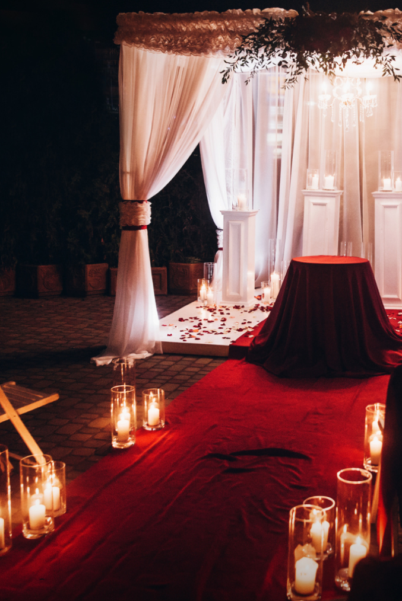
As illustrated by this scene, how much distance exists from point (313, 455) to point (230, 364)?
1.83 m

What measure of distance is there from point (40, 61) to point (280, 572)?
7589mm

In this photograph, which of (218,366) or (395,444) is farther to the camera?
(218,366)

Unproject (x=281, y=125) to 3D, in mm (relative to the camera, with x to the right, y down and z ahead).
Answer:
(997, -2160, 7757)

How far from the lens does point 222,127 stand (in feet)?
23.6

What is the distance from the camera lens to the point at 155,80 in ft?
17.2

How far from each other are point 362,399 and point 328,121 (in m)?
4.43

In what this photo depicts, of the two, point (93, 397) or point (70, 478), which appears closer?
point (70, 478)

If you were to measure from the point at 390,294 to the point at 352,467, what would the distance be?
4080mm

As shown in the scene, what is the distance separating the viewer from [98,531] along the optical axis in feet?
8.68

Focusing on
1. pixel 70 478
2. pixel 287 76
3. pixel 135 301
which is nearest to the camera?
pixel 70 478

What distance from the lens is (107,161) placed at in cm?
835

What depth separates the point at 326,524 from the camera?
2.26m

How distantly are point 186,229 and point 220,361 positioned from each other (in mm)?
3577

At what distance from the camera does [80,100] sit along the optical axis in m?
8.31

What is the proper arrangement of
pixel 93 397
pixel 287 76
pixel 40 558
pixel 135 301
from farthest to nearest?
1. pixel 287 76
2. pixel 135 301
3. pixel 93 397
4. pixel 40 558

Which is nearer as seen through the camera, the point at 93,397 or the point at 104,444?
the point at 104,444

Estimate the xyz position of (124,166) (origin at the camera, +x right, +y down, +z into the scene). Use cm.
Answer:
(-64, -112, 525)

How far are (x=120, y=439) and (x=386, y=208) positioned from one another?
462 cm

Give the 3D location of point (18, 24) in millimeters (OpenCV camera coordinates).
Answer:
(-2429, -3679, 8346)

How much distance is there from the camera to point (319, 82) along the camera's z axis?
294 inches

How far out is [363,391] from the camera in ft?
14.5

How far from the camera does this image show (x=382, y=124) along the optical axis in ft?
24.6
